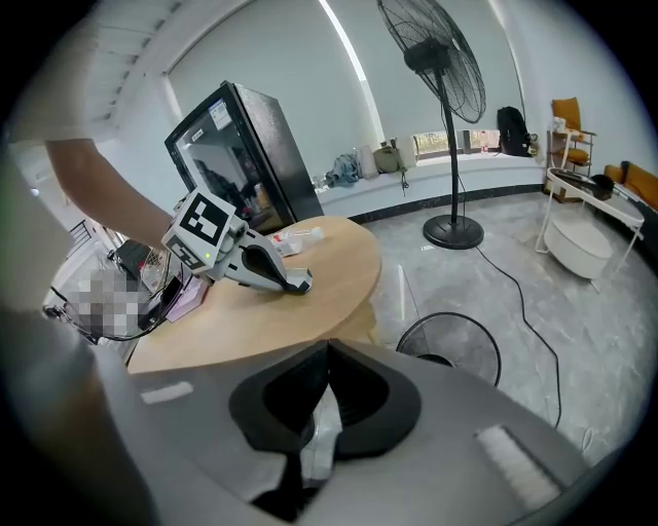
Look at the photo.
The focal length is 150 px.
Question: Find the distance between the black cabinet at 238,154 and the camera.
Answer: Its depth is about 17.7 inches.

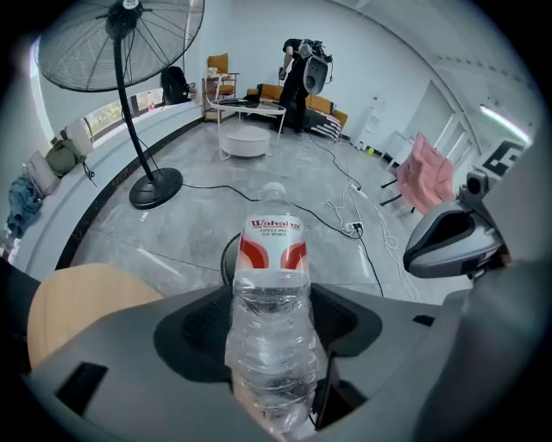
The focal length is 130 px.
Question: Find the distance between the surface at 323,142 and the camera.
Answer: Its depth is about 73.4 inches.

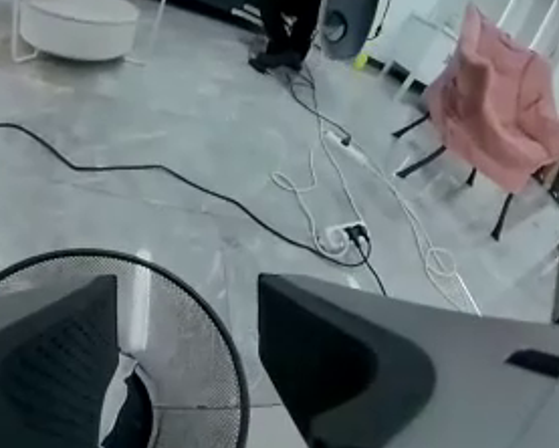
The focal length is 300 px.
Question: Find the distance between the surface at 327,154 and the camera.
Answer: Its depth is about 47.9 inches.

